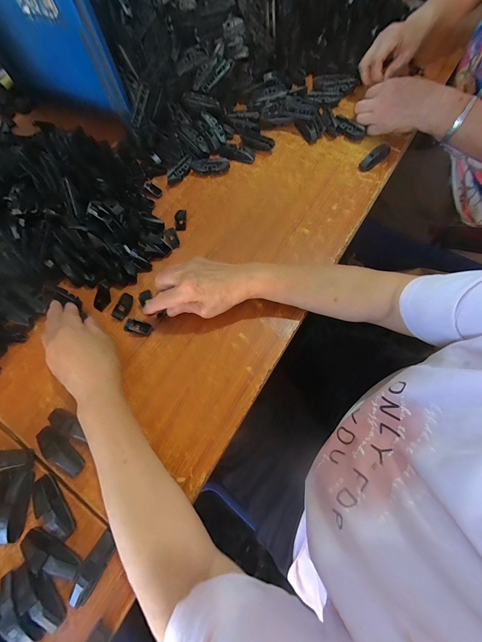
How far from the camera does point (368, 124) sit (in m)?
0.507

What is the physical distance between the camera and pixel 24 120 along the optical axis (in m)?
0.591

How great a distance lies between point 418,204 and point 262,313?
555mm

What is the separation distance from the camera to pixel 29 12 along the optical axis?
440mm

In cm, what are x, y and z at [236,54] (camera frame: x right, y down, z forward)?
(-0.9, -53.5, 52.1)

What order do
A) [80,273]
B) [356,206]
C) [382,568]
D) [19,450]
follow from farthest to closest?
[356,206]
[80,273]
[19,450]
[382,568]

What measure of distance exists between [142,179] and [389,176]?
18.34 inches

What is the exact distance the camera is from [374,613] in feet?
0.552

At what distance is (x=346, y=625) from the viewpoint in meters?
0.171

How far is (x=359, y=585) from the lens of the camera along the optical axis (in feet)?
0.619

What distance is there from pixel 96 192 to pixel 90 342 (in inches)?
10.87

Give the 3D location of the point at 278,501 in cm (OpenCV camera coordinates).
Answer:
(5.5, 26.4, 37.8)

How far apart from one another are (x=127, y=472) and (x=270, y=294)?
0.869 ft

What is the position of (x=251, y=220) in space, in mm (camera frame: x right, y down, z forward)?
(18, -179, 461)

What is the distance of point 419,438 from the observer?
24.3cm

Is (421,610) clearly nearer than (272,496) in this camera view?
Yes

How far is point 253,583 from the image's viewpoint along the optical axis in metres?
0.228

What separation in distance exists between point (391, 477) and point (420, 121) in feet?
2.009

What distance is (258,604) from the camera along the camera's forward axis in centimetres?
19.9

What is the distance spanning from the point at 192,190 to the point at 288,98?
26.7 cm

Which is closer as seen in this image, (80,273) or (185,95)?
(80,273)

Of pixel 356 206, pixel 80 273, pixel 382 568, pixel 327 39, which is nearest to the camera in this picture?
pixel 382 568
